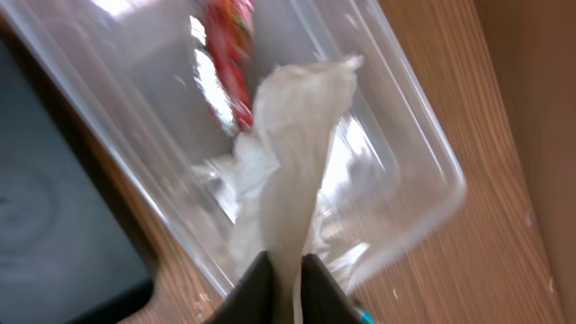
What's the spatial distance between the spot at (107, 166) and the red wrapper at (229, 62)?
5.8 inches
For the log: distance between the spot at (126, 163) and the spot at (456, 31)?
14.1 inches
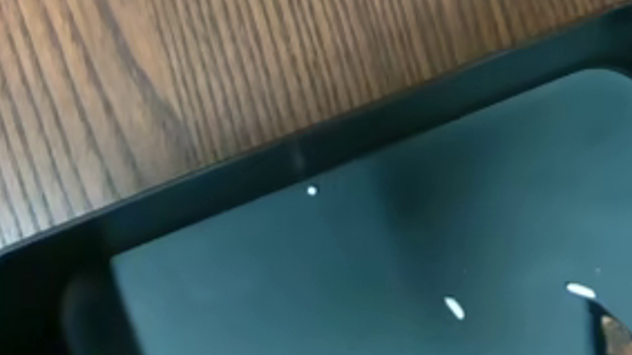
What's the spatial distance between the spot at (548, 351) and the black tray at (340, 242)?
2.4 inches
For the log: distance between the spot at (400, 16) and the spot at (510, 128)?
1.6 inches
